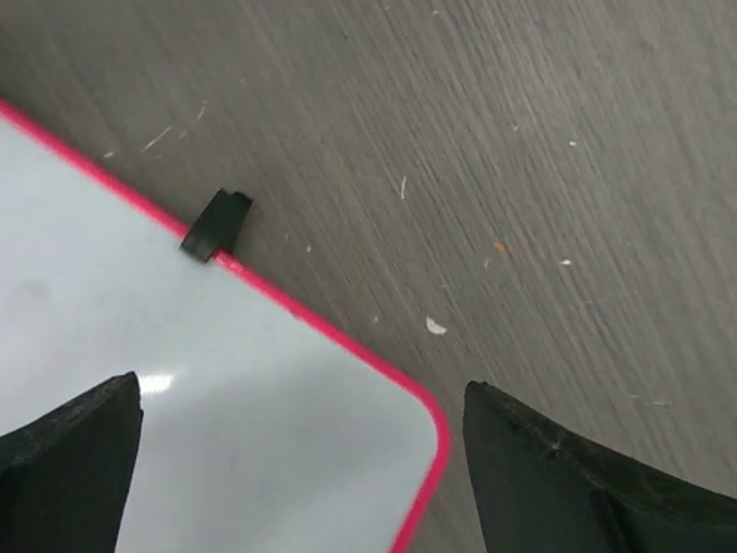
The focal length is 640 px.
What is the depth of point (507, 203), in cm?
27.2
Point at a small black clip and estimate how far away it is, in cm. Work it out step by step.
Pixel: (217, 224)
Edges: (198, 259), (240, 192)
Size in the image = √((240 − 198)² + (259 − 192)²) = 79 px
True size ≈ 3.5 cm
Distance = focal length × true size / size in the image = 640 × 3.5 / 79 = 28.4 cm
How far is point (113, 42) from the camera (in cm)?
28.3
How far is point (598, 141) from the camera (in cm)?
25.8
